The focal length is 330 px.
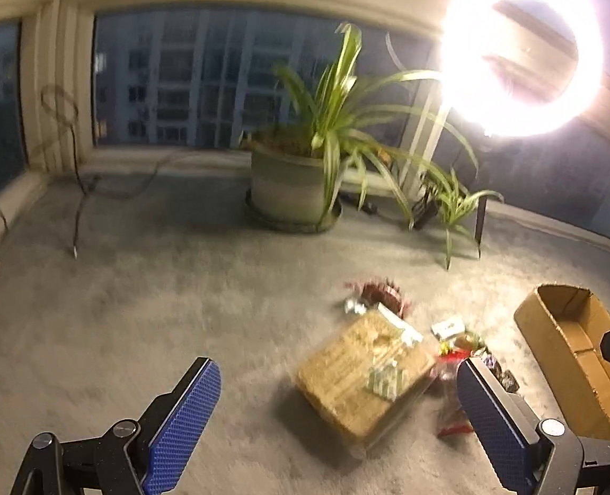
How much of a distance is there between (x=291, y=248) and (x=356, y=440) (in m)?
0.271

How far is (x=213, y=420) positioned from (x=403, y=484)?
170mm

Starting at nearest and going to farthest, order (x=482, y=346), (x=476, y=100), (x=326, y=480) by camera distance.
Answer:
1. (x=326, y=480)
2. (x=482, y=346)
3. (x=476, y=100)

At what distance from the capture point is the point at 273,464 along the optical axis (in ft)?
0.709

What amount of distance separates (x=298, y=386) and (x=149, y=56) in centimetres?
60.6

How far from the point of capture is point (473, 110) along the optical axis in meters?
0.402

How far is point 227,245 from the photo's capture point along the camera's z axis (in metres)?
0.425

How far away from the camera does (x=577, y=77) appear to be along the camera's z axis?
1.048 feet

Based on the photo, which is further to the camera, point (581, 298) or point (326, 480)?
point (581, 298)

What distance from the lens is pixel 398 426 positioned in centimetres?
25.6

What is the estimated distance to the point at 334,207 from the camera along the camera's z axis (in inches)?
20.73

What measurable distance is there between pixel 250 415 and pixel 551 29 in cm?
77.6

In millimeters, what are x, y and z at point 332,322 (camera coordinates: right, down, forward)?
(29, 82, 350)

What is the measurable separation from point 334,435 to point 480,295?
1.022 ft

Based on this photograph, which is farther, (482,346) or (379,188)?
(379,188)

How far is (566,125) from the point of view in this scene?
545mm

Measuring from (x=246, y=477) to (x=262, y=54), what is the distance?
60.0cm

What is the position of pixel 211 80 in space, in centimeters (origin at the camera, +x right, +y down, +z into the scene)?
(-17.7, -30.8, 52.7)

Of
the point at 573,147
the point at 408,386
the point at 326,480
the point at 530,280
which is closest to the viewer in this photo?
the point at 326,480

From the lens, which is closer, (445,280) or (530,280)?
(445,280)

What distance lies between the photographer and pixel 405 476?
0.216 meters

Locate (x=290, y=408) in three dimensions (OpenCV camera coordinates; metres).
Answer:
(-0.016, 0.140, 0.261)

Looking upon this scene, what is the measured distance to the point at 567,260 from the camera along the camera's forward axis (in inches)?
22.85
